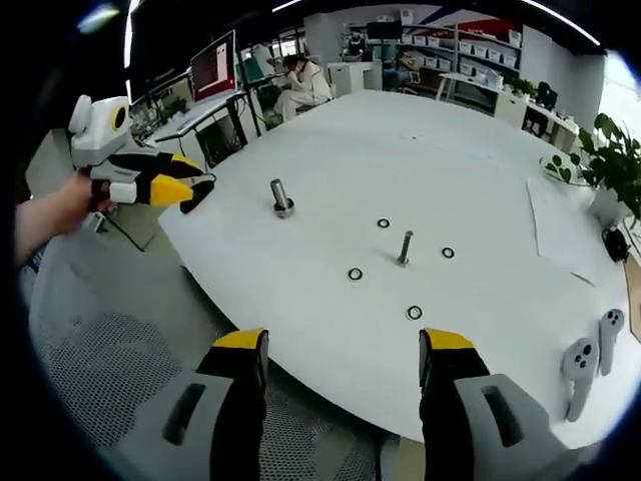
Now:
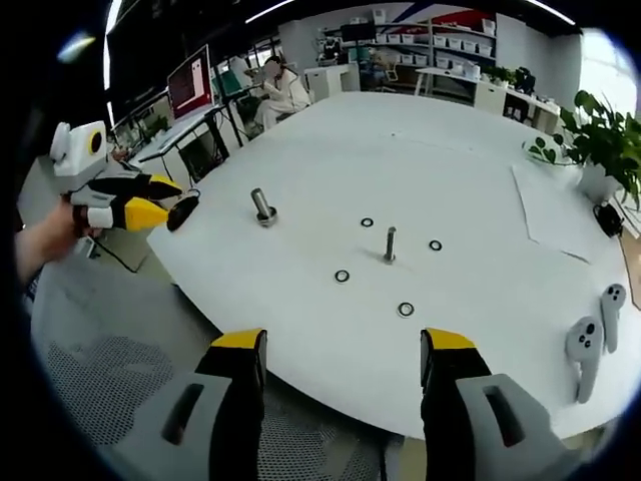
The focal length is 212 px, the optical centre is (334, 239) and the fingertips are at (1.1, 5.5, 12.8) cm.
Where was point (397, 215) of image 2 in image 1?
[412, 218]
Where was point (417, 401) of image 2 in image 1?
[416, 402]
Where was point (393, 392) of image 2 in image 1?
[394, 394]
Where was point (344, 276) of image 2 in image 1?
[357, 275]
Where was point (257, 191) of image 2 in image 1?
[277, 182]
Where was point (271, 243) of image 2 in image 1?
[287, 234]
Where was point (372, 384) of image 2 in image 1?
[374, 383]
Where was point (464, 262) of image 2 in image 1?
[474, 271]
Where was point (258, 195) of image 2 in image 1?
[277, 186]
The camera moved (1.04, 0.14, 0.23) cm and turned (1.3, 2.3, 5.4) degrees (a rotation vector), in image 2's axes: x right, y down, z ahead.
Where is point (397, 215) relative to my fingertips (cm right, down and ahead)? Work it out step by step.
In image 1: (412, 218)
Lens distortion: small
Corrected for the turn = (412, 218) rotated by (-1.3, -2.3, -5.4) degrees = (400, 216)
Shift in x = 400 - 397 = 3 px, too small to triangulate
Estimated depth ~ 32.6 cm
Right of the camera ~ 9.9 cm
Down from the camera ~ -3.7 cm
From the fingertips = (right, down, depth) - fingertips = (9.9, -3.7, 32.6) - (1.1, 5.5, 12.8) = (8.8, -9.2, 19.8) cm
Would closing now pinch that exact spot? no
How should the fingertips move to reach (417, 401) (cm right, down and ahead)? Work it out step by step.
In image 1: (416, 402)
Lens distortion: too large to triangulate
Estimated depth ~ 15.9 cm
Right of the camera ~ 8.5 cm
Down from the camera ~ 16.8 cm
From the fingertips = (right, down, depth) - fingertips = (8.5, 16.8, 15.9) - (1.1, 5.5, 12.8) = (7.4, 11.3, 3.1) cm
Would closing now pinch that exact spot? no
